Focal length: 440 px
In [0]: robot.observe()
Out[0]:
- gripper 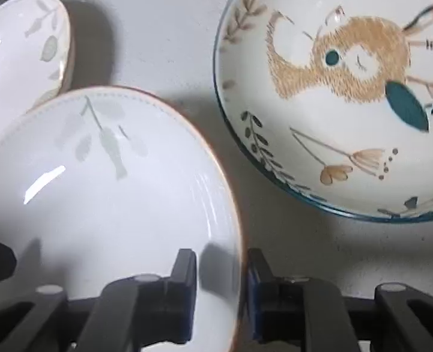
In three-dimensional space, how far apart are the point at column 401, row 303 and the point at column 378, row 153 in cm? 12.7cm
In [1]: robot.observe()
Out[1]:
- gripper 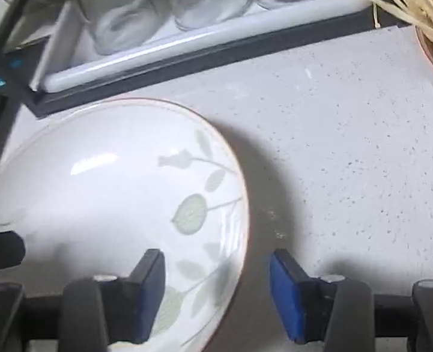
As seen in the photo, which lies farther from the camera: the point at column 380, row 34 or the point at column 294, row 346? the point at column 380, row 34
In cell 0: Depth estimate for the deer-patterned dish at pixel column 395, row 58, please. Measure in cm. 20.7cm
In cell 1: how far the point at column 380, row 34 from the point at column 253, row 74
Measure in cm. 9.2cm
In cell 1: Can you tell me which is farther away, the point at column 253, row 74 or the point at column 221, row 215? the point at column 253, row 74
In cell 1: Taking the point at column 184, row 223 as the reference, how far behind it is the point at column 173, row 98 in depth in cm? 7.1cm
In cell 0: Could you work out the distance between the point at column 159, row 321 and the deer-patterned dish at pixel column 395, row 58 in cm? 17.6cm
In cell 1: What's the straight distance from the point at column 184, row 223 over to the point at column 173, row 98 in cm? 10.7cm
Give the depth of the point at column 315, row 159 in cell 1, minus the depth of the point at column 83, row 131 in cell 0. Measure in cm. 4.1cm
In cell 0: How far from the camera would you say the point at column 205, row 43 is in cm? 27.2cm
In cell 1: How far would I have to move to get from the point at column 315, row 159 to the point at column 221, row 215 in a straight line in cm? 6.5cm
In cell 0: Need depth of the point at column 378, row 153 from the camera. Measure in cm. 19.8cm
